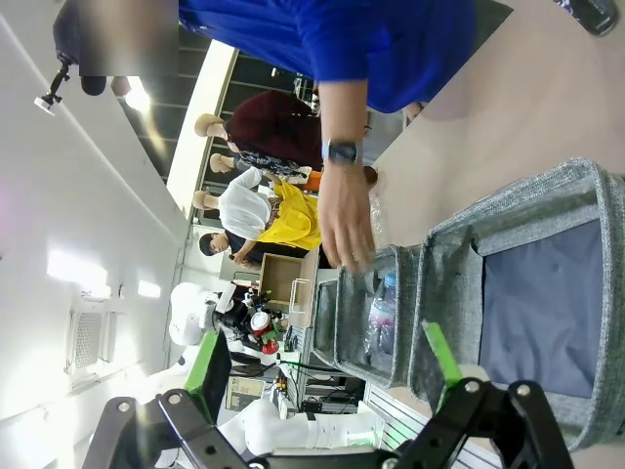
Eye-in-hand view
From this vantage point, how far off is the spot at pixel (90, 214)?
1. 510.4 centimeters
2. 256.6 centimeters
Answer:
2.
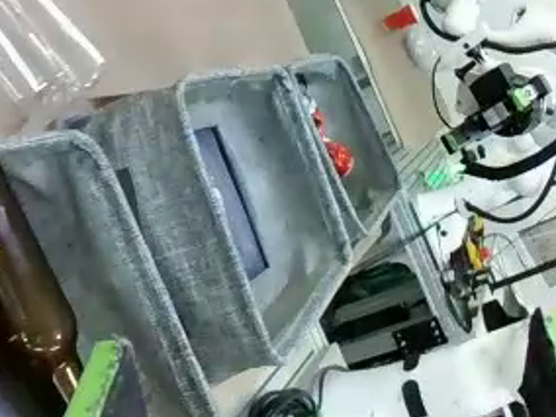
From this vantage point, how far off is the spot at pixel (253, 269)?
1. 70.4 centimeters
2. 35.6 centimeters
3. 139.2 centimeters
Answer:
1.
